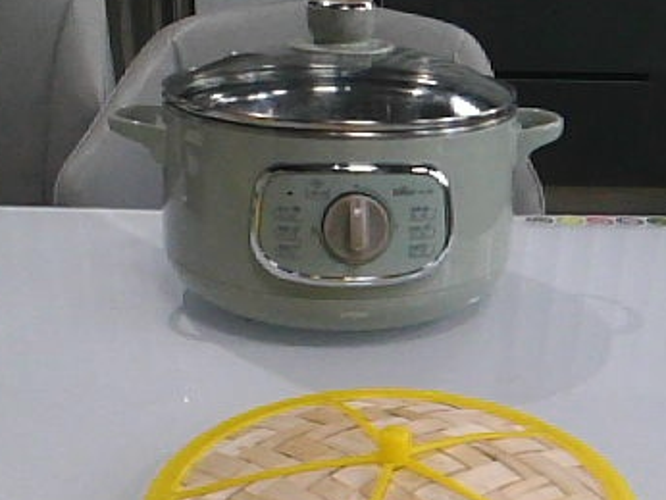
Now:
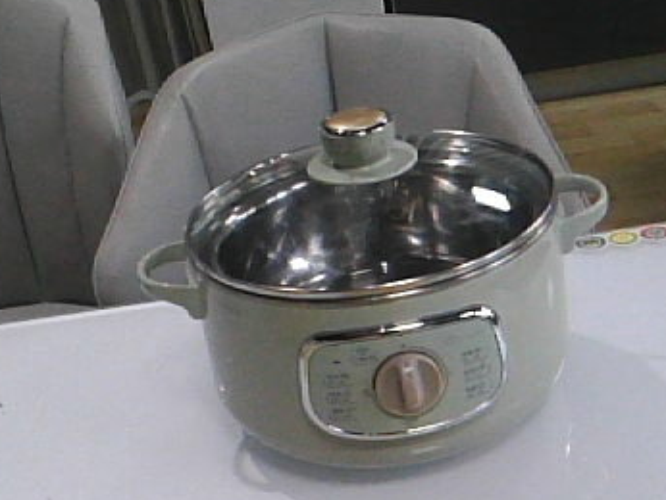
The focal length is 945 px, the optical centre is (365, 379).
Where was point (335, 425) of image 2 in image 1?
[279, 263]
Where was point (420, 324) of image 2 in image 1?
[374, 168]
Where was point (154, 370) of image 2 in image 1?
[103, 251]
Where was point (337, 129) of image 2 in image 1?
[323, 3]
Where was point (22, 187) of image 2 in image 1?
out of view
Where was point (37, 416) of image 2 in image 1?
out of view
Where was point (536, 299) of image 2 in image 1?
[485, 183]
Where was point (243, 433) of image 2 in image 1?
[184, 293]
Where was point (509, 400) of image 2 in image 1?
[447, 277]
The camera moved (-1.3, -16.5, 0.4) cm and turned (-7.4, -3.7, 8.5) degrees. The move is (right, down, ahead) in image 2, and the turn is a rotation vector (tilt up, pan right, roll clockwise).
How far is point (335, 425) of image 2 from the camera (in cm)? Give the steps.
Match in image 1: (279, 263)
Lens distortion: small
Without the rotation = (279, 263) rotated by (7.4, 3.7, -8.5) degrees = (313, 147)
Shift in y = 147 - 425 = -278 px
Pixels from centre = 147 - 379 = -232 px
Depth = (focal length × move down - pixels from centre × move ahead) / shift = (945 × (-16.5) - (-232) × 0.4) / (-278) = (-15592.5 - (-92.8)) / (-278) = -15499.7 / (-278) = 55.8 cm
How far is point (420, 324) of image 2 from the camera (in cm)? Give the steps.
Match in image 1: (374, 168)
Lens distortion: small
Without the rotation = (374, 168) rotated by (7.4, 3.7, -8.5) degrees = (395, 32)
Shift in y = 32 - 324 = -292 px
Pixels from centre = 32 - 379 = -347 px
Depth = (focal length × move down - pixels from centre × move ahead) / shift = (945 × (-16.5) - (-347) × 0.4) / (-292) = (-15592.5 - (-138.8)) / (-292) = -15453.7 / (-292) = 52.9 cm
